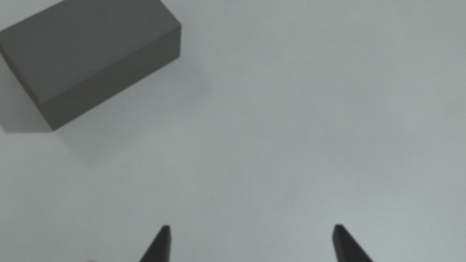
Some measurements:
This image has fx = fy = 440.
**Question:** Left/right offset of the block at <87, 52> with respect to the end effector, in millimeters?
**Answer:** 62 to the left

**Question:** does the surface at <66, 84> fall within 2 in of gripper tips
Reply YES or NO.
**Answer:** NO

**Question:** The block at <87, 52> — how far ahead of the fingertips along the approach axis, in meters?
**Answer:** 0.069

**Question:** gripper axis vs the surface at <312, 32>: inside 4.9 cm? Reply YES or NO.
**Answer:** YES

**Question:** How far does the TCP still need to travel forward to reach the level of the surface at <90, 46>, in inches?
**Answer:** 2.8

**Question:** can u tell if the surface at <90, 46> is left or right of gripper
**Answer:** left

